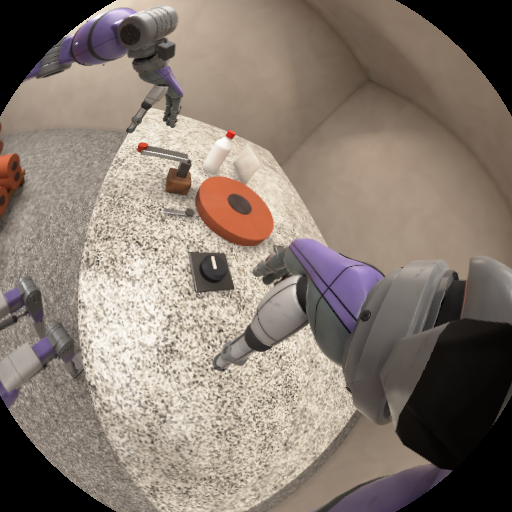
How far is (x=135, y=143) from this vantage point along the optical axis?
0.45 metres

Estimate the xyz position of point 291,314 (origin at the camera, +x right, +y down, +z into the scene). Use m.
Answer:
(0.018, 0.030, 0.085)

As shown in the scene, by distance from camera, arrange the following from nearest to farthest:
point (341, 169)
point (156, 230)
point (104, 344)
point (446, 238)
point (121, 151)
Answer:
point (104, 344), point (156, 230), point (121, 151), point (446, 238), point (341, 169)

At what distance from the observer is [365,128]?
63.49 inches

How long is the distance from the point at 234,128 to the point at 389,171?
2.07 metres

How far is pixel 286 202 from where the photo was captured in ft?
2.83

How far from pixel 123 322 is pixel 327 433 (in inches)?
24.44

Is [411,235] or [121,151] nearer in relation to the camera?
[121,151]

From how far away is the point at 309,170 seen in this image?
239.5 centimetres

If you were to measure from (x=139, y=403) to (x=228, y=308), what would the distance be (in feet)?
0.91

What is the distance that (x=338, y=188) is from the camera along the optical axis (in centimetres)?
204.5

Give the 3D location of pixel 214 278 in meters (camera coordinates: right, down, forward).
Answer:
(-0.089, 0.048, 0.367)

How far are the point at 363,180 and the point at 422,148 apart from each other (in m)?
0.94

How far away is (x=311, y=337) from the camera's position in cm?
48.1

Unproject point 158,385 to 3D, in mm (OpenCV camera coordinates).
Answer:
(-167, 222, 211)

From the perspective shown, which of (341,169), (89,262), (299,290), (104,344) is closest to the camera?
(299,290)

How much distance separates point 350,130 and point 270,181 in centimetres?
207.1

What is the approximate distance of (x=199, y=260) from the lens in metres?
0.39

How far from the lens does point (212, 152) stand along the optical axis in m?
0.54

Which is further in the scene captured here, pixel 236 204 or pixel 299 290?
pixel 236 204

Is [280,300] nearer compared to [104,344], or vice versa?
[280,300]

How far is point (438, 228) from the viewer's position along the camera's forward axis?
1087mm

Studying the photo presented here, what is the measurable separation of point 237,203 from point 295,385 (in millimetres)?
554
